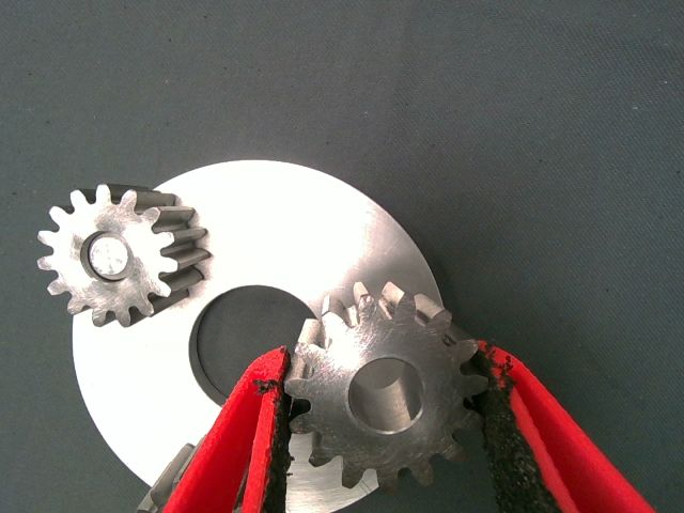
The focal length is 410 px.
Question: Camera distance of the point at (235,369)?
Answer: 6.1 inches, roughly.

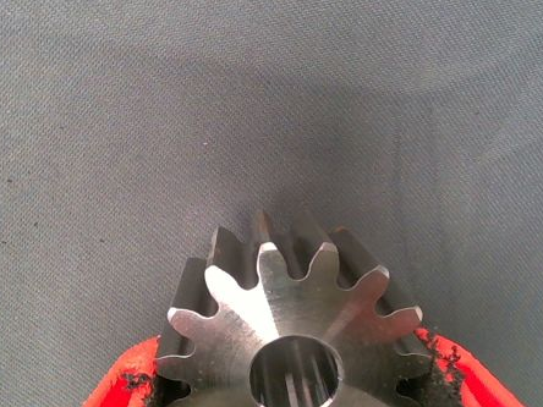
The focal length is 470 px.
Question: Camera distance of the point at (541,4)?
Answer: 5.5 inches, roughly.

